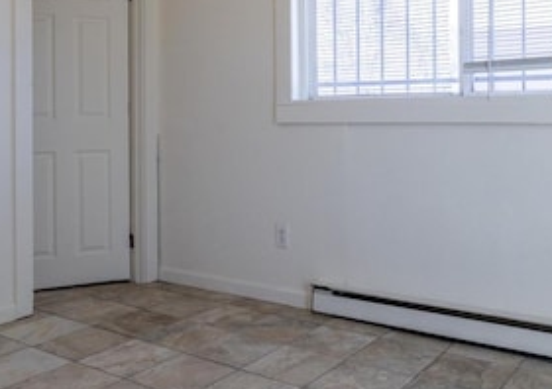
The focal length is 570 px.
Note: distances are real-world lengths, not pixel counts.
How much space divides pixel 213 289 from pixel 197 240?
336 mm

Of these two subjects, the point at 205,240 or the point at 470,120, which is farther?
the point at 205,240

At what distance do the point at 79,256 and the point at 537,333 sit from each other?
9.32 ft

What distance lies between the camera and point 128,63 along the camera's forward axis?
3.92 m

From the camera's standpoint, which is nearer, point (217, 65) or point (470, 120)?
point (470, 120)

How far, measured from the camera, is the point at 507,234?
104 inches

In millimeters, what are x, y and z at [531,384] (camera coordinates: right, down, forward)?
(1047, 766, 2313)

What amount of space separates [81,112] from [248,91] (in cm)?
118

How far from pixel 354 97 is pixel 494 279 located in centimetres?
121

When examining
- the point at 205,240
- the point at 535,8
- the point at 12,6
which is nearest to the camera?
the point at 535,8

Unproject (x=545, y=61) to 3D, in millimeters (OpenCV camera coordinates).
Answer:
(1250, -616, 2511)

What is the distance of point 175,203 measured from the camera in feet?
12.9

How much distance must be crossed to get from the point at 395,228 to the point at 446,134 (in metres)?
0.57

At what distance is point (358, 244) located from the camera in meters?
3.15

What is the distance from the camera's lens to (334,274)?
325cm

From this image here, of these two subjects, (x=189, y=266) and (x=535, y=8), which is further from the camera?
(x=189, y=266)

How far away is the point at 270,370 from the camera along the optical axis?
254 centimetres

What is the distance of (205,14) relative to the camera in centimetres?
363

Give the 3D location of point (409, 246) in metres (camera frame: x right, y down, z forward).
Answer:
(0.71, 0.27, 2.97)

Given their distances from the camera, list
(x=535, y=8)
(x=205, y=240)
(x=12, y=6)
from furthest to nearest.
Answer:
(x=205, y=240) > (x=12, y=6) > (x=535, y=8)

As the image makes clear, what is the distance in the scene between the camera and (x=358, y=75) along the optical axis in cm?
315

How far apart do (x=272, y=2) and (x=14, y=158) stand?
1671 mm

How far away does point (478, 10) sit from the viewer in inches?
106
